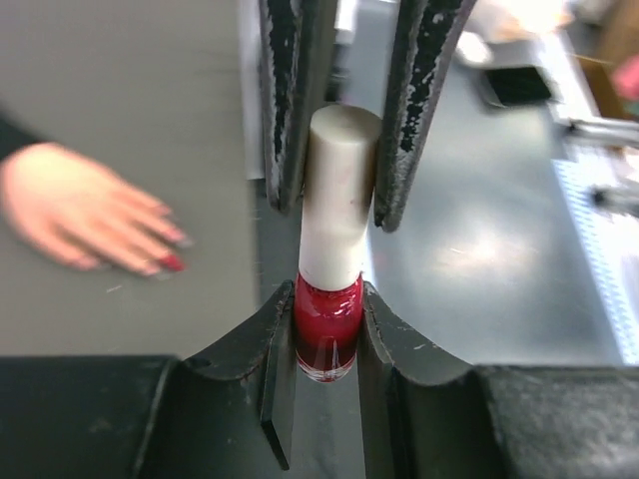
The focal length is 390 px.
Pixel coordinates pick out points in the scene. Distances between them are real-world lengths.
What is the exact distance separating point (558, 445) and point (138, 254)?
0.382m

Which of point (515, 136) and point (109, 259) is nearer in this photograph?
point (109, 259)

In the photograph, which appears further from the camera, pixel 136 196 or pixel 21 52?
pixel 21 52

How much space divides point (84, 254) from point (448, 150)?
45.9 cm

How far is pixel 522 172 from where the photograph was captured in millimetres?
570

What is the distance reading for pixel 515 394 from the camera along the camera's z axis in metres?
0.032

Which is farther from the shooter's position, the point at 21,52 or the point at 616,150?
the point at 616,150

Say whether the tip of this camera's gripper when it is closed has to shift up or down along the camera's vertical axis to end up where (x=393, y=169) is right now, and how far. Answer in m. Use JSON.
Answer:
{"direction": "up", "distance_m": 0.032}

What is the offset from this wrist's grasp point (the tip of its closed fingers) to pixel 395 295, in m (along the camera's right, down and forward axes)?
(0.079, 0.044, 0.290)

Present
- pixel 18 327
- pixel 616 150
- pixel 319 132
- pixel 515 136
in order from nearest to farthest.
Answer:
pixel 319 132
pixel 18 327
pixel 515 136
pixel 616 150

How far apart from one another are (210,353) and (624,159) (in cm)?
79.8

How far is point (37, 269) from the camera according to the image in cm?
34.8

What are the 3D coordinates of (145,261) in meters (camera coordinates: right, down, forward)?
(-0.167, 0.020, 0.362)

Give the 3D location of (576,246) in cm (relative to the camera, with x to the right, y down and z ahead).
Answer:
(35.7, 1.0, 54.8)

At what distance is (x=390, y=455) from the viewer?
6.5 cm

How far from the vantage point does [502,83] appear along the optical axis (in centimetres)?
62.0

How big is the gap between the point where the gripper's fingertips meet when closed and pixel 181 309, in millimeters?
266

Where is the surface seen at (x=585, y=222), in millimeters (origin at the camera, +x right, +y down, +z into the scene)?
(385, -27, 570)

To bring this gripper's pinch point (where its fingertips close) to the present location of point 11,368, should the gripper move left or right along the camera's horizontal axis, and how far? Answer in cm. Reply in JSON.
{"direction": "left", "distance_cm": 2.8}

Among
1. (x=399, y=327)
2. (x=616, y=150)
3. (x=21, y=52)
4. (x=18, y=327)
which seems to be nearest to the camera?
(x=399, y=327)

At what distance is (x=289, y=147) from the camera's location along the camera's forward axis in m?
0.072

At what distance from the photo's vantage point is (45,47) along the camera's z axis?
428mm

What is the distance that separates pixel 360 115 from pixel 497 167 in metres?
0.546

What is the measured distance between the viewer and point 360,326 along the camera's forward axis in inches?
4.52

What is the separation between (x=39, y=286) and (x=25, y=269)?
0.020 metres

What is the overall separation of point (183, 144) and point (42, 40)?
19.4cm

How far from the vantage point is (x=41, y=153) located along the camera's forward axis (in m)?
0.344
